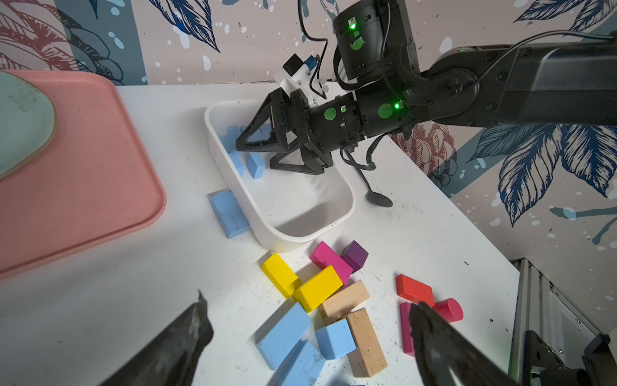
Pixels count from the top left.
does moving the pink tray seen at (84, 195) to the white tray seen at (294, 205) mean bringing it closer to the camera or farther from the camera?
farther
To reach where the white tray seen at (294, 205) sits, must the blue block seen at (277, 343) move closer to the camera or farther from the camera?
farther
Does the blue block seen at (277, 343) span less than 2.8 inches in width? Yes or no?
Yes.
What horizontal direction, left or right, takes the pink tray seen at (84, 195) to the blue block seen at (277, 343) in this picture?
right
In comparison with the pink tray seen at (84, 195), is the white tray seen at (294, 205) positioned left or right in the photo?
right
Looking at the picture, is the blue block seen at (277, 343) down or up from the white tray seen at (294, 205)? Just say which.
down
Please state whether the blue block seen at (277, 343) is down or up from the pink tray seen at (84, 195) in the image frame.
down
